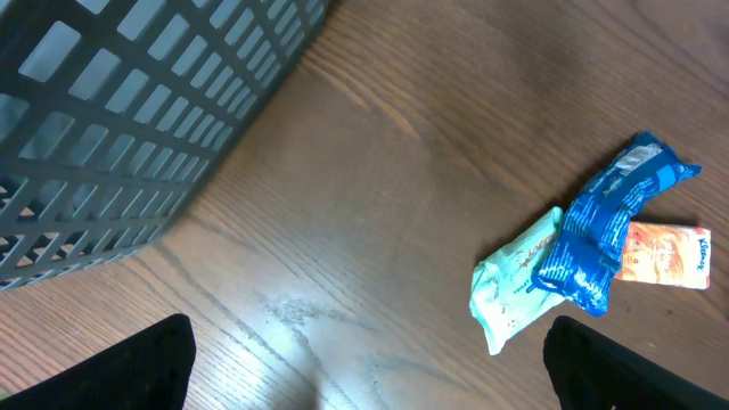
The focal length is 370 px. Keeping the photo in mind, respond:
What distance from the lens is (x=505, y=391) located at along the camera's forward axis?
0.354 m

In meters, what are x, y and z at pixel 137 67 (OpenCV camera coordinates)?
(-0.115, -0.069, 0.183)

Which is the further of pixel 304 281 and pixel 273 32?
pixel 304 281

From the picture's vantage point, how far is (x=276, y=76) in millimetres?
348

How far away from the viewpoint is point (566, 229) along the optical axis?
0.320m

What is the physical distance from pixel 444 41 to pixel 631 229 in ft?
0.825

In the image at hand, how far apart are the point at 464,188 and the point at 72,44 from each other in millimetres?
312

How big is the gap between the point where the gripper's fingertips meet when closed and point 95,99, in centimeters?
17.1

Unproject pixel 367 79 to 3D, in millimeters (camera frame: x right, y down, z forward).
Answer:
(0, -130, 379)

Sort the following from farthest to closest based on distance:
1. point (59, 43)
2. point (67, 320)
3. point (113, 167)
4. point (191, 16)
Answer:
point (67, 320) > point (113, 167) > point (191, 16) > point (59, 43)

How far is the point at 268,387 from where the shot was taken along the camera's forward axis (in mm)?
367

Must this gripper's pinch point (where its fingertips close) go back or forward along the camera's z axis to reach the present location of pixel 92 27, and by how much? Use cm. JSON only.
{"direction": "forward", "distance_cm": 5.3}

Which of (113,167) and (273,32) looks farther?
(273,32)

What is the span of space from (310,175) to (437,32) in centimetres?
19.7

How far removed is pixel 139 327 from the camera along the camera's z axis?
379 mm

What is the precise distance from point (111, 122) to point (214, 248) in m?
0.206

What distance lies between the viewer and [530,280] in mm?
321

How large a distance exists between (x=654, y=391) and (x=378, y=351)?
1.064ft

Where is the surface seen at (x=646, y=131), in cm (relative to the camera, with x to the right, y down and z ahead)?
(27.5, -7.3, 36.0)

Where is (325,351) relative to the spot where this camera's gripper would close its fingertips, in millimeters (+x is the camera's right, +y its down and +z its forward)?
(-41, 111, 271)

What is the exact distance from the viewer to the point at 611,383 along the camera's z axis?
7.2 cm

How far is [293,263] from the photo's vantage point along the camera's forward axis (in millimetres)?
373

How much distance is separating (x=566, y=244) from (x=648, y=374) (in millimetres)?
274

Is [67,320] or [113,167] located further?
[67,320]

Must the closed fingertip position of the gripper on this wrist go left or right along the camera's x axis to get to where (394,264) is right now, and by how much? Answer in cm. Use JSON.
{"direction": "right", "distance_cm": 2.8}

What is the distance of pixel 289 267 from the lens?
14.69 inches

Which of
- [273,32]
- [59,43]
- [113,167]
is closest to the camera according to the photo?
[59,43]
